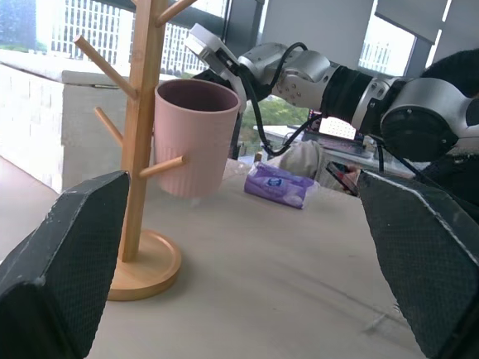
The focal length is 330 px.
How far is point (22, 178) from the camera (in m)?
0.491
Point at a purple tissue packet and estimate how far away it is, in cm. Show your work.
Location: (272, 183)
Opposite edges: (248, 175), (307, 194)
Span in the image = √((307 − 248)² + (194 − 175)²) = 62 px
True span ≈ 11.9 cm
Distance = focal length × true span / span in the image = 330 × 11.9 / 62 = 63.3 cm
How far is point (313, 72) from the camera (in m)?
0.400
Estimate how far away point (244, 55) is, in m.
0.435
